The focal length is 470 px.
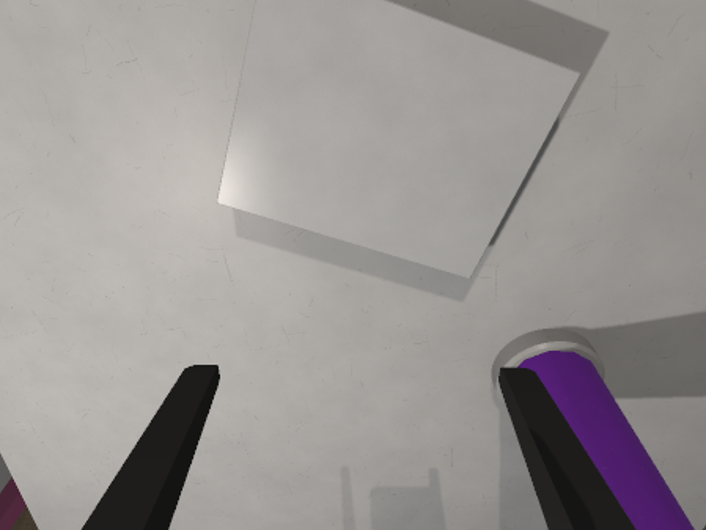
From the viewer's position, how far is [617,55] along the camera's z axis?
286mm

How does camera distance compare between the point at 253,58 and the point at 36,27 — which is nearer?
the point at 253,58

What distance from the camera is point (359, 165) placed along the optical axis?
0.946ft

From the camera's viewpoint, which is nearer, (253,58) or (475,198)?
(253,58)

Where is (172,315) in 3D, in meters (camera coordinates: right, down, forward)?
(-0.154, 0.043, 0.394)

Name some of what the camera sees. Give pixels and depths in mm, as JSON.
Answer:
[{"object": "box", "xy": [384, 123], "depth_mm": 275}]

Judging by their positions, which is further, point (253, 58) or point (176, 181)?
point (176, 181)

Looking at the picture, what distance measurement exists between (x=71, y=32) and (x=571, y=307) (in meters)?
0.405

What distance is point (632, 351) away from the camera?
0.403 m

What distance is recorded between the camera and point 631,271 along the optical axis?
36.3 cm

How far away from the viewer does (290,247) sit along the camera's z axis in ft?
1.176

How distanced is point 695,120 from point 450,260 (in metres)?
0.181

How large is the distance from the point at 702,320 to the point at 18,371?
60.1 cm

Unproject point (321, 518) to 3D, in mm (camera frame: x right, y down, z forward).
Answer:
(-37, 292, 537)

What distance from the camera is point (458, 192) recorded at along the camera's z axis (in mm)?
296

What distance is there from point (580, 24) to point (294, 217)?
0.209m

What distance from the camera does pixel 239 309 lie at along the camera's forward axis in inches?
15.31

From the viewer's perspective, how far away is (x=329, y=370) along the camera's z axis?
0.422m
